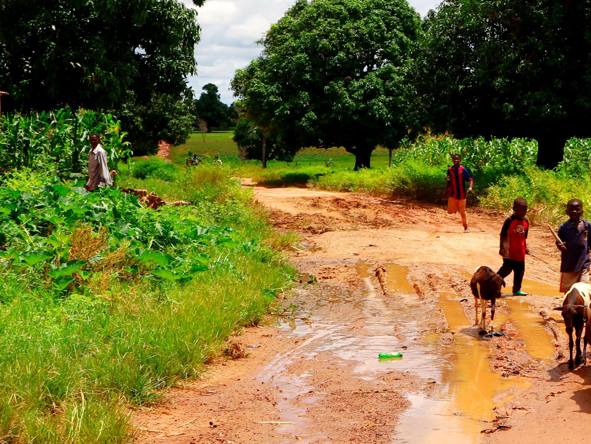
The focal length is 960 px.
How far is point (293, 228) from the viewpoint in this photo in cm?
2385

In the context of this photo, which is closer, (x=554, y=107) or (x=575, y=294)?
(x=575, y=294)

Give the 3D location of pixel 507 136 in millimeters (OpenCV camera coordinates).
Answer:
(7343, -2939, 32635)

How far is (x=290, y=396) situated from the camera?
9855 millimetres

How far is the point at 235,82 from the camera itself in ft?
174

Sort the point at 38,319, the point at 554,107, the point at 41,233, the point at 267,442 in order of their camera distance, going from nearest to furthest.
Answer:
1. the point at 267,442
2. the point at 38,319
3. the point at 41,233
4. the point at 554,107

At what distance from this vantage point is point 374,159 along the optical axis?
203 ft

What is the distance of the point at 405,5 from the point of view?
166 ft

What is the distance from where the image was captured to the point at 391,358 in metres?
11.2

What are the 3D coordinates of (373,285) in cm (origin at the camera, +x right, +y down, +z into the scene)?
(133, 107, 1624)

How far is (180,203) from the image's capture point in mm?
22866

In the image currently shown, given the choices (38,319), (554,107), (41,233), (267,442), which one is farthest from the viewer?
(554,107)

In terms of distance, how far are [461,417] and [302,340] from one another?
147 inches

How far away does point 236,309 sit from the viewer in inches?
499

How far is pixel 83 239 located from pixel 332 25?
35842mm

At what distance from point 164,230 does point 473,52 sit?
62.5 ft

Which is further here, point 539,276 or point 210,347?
point 539,276

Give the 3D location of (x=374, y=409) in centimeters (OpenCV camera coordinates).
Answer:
(77, 179, 929)

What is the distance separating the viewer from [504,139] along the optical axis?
104 feet

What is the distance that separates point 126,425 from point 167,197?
56.7ft

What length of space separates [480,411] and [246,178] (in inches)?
1345

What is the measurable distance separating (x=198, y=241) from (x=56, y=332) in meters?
6.29

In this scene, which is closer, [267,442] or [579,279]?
[267,442]
